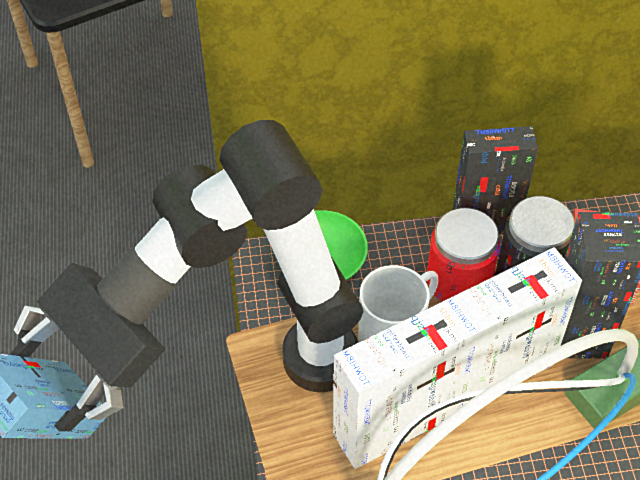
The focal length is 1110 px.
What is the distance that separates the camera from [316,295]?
1248mm

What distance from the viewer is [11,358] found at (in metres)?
1.17

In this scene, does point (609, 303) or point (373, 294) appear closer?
point (609, 303)

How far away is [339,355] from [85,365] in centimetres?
123.4

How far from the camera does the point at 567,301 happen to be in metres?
1.29

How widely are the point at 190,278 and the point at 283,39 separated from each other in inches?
34.62

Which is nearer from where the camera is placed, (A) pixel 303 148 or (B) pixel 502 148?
(B) pixel 502 148

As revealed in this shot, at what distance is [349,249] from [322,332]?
0.25 m

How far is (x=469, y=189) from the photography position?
4.792ft

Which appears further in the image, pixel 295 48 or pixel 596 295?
pixel 295 48

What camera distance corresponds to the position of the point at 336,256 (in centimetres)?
152.2

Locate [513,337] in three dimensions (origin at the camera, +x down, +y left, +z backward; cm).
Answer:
(11.3, -22.5, -128.9)

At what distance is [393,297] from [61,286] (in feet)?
1.50

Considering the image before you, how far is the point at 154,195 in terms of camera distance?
1.17 meters

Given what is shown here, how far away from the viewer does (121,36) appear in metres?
2.90

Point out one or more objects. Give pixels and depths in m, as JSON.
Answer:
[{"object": "jar", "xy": [463, 251], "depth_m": 1.393}]

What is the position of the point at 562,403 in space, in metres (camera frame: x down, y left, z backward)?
(0.205, -0.304, -1.392)

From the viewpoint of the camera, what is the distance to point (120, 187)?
2.61 meters
